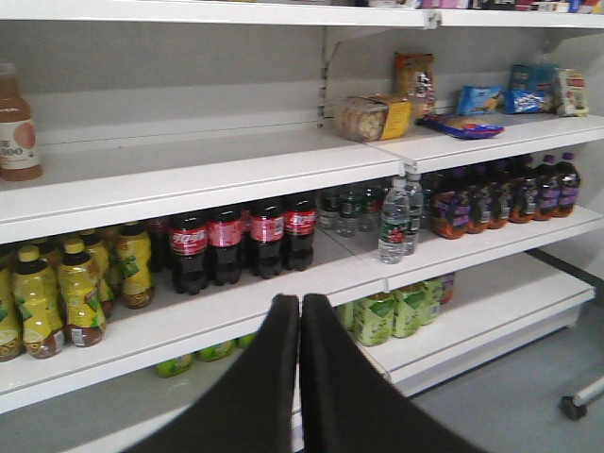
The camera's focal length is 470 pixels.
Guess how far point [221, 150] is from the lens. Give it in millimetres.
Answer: The camera is 1032 millimetres from point [221, 150].
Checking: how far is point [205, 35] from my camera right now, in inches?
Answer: I'd say 41.2 inches.
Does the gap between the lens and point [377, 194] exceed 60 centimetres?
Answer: yes
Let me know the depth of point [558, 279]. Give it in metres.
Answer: Approximately 1.654 metres.
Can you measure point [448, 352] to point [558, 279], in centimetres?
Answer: They're about 62.7 centimetres apart.
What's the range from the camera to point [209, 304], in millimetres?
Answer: Point [209, 304] sits about 1005 millimetres away.
